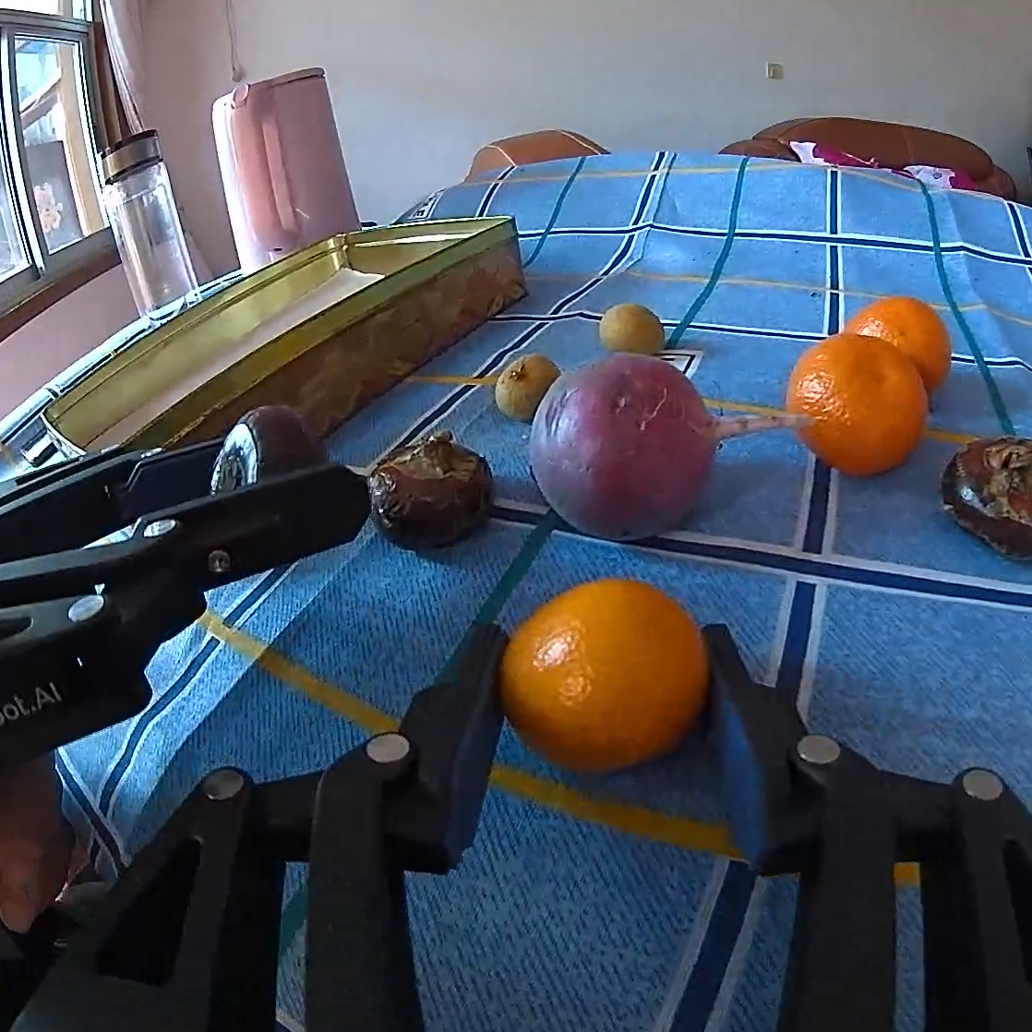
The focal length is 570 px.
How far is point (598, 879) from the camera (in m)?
0.089
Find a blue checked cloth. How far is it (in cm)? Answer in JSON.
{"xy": [562, 882], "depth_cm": 8.9}
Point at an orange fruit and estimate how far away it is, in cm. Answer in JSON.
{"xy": [603, 677], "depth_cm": 9.2}
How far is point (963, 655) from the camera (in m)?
0.115
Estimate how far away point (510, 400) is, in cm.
21.3
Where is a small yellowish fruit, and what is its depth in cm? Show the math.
Location: (522, 386)
Edges: (504, 415), (542, 355)
Apparent size = sqrt((542 - 504)^2 + (415 - 355)^2) = 71 px
True size ≈ 2.8 cm
Distance = focal length * true size / apparent size = 570 * 2.8 / 71 = 22.5 cm
